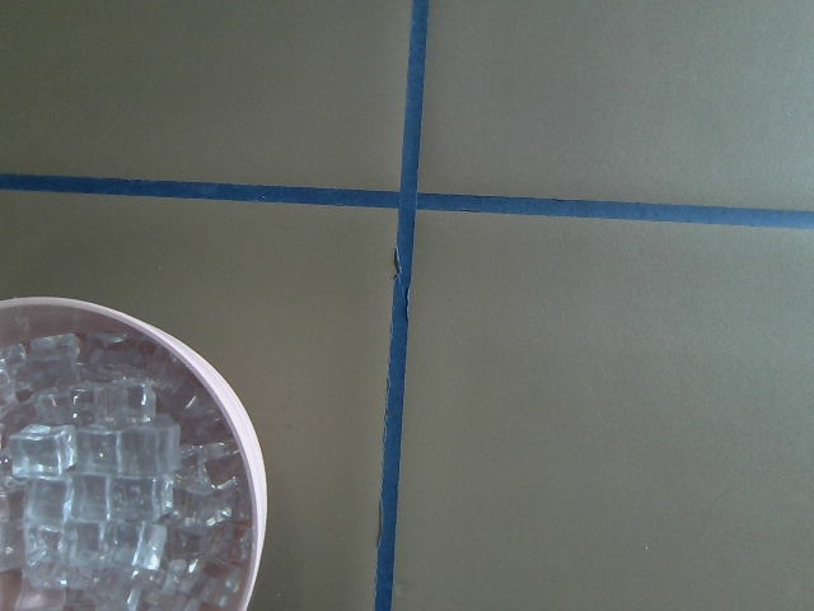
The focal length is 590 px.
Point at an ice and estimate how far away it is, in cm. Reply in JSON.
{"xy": [43, 451], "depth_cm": 30.0}
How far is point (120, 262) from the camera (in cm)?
36.3
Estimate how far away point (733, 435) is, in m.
0.345
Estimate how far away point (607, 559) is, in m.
0.347
